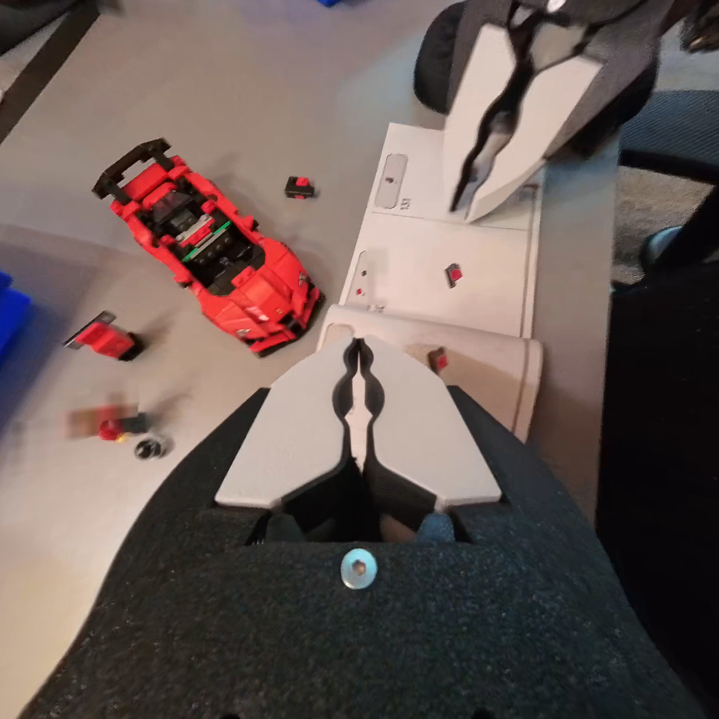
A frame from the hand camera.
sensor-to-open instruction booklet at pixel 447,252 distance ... 21.6 centimetres
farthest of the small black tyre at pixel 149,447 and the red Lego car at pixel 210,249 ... The red Lego car
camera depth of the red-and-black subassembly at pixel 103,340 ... 19.5 centimetres
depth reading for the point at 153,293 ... 23.4 centimetres
